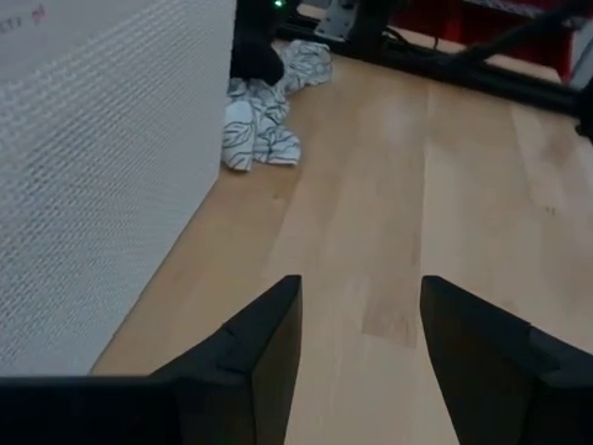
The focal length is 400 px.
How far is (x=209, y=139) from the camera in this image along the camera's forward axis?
0.335 m

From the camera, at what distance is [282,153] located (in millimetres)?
411

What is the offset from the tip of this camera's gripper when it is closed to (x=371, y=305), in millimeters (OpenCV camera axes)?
(40, 45, 201)

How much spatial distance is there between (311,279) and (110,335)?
0.146 m

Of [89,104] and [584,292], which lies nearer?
[89,104]

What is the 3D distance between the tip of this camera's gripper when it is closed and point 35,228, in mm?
138

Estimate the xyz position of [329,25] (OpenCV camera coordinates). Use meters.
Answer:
(0.055, -0.322, 0.652)

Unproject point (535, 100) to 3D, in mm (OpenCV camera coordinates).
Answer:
(372, -189, 593)

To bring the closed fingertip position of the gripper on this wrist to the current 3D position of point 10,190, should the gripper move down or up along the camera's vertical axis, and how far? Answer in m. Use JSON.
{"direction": "up", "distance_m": 0.031}

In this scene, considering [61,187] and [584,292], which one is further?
[584,292]

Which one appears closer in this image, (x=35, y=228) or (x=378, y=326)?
(x=35, y=228)

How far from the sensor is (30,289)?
0.178 meters

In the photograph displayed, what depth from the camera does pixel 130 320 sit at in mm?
279

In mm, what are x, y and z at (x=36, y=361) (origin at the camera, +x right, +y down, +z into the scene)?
(-124, 67, 199)

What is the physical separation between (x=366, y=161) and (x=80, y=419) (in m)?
0.421

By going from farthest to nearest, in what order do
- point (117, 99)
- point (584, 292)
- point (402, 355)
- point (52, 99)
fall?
point (584, 292), point (402, 355), point (117, 99), point (52, 99)

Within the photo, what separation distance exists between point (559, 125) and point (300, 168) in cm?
42.6

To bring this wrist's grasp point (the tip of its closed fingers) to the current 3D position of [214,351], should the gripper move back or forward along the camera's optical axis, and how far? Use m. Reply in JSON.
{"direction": "back", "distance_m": 0.042}

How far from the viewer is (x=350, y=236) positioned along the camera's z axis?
357mm

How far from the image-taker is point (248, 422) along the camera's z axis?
0.193ft

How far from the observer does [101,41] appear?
170mm

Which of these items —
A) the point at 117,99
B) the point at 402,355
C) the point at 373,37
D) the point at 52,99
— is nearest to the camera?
the point at 52,99

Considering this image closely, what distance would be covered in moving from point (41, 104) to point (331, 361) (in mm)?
219

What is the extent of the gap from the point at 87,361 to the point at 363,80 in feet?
1.593

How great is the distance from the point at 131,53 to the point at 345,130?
31.6 centimetres

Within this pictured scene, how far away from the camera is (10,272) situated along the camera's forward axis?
6.41 inches

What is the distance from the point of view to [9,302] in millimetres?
167
